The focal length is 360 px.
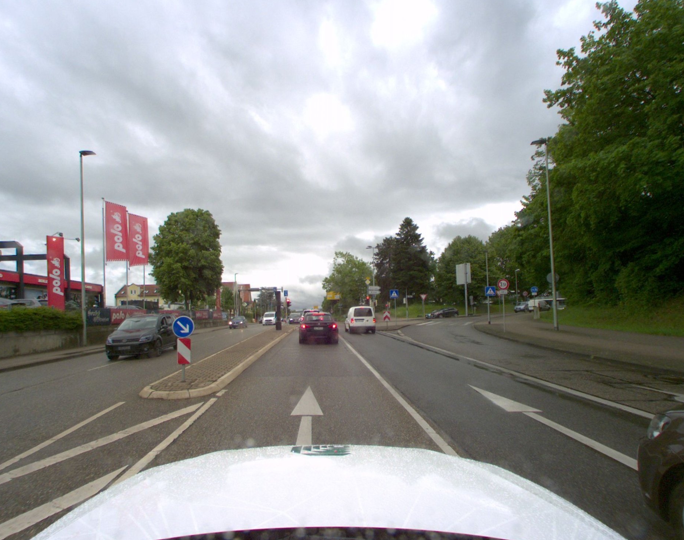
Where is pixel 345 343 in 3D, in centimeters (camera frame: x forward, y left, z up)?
(1604, -13, -331)

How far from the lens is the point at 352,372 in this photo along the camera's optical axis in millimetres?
8645

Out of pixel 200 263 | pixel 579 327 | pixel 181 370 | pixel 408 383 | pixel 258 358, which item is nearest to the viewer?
pixel 408 383

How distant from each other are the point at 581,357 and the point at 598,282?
686 inches

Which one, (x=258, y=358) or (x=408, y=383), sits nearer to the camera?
(x=408, y=383)

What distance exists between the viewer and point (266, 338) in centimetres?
1781

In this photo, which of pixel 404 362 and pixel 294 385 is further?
pixel 404 362

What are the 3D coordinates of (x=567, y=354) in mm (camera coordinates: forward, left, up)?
(12047, -7329, -2767)

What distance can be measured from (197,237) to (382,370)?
49.3m

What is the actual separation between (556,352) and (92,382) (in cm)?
1400

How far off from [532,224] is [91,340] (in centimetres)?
3856

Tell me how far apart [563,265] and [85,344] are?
37302 mm

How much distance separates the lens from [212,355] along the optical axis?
1074cm

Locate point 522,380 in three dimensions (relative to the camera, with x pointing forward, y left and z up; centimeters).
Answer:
(760, -376, -231)

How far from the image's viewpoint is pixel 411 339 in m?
18.1

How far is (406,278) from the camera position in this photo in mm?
74659

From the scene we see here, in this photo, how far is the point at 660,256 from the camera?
18.7 metres

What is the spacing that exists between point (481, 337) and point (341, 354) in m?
10.3

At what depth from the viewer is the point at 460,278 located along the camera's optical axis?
56.1m

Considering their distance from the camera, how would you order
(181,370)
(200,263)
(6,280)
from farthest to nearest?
(200,263) → (6,280) → (181,370)

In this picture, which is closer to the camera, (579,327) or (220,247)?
(579,327)

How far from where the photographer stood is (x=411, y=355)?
11904 mm

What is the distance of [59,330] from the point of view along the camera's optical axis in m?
16.3
